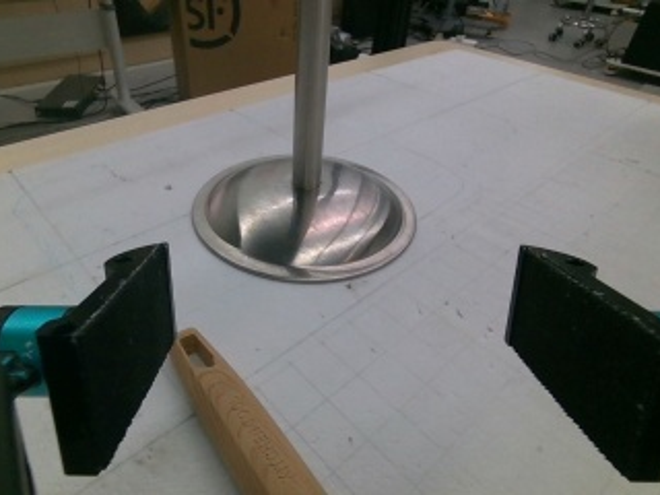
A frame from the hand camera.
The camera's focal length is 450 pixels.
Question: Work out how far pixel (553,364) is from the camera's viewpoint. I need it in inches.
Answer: 3.6 inches

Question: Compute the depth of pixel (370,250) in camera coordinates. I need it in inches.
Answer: 10.7 inches

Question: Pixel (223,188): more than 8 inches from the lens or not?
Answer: yes

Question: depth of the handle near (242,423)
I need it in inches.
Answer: 6.3 inches

